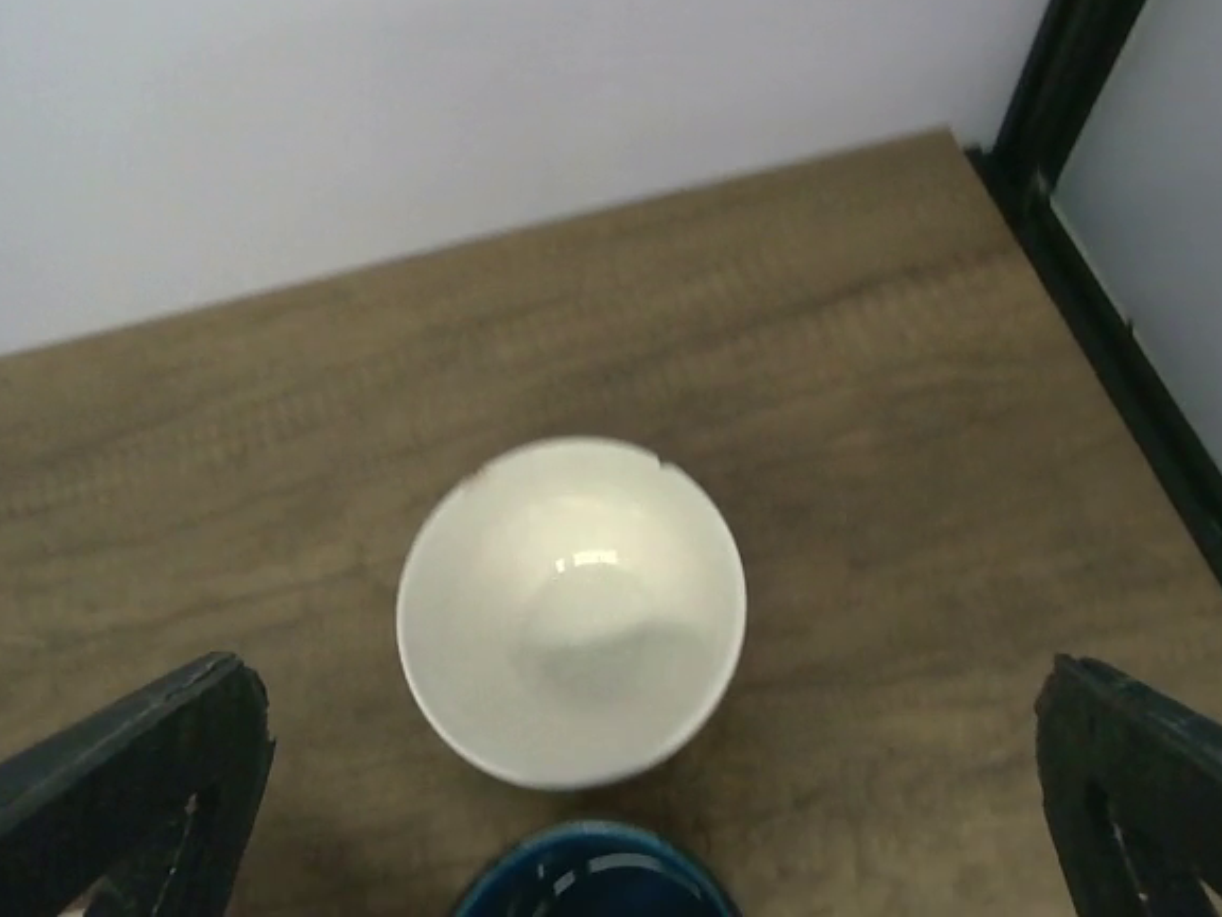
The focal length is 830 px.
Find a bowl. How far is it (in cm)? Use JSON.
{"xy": [573, 589], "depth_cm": 33.2}
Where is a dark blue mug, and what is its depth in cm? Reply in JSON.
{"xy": [584, 869], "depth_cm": 24.6}
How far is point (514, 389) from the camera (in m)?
0.395
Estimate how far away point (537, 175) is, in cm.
41.8
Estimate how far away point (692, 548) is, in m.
0.304
